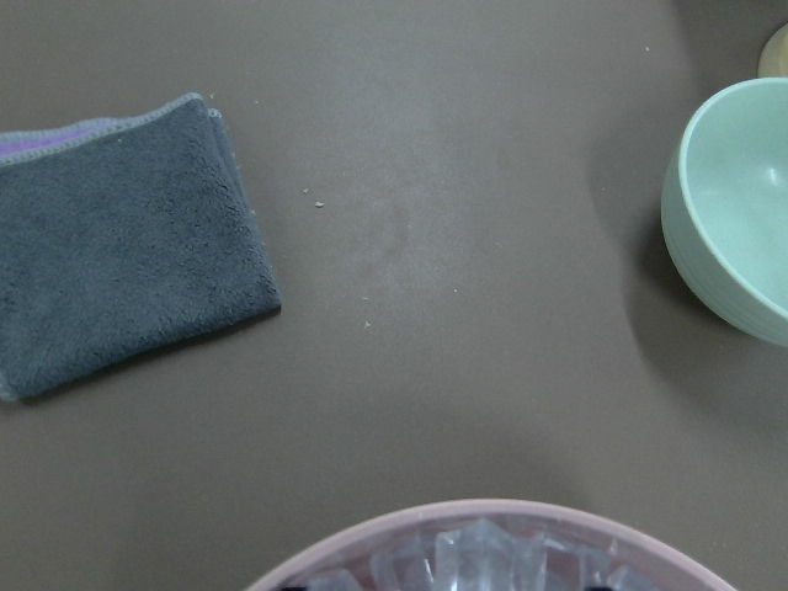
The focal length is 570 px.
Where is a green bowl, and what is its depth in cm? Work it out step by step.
Position in the image: (727, 179)
Opposite edges: (724, 89), (724, 319)
Apparent size = 319 - 89 = 230 px
Physical size ≈ 10.7 cm
Distance = focal length * physical size / apparent size = 570 * 10.7 / 230 = 26.5 cm
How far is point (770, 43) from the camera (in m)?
0.350
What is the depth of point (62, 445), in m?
0.237
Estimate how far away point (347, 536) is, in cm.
15.8
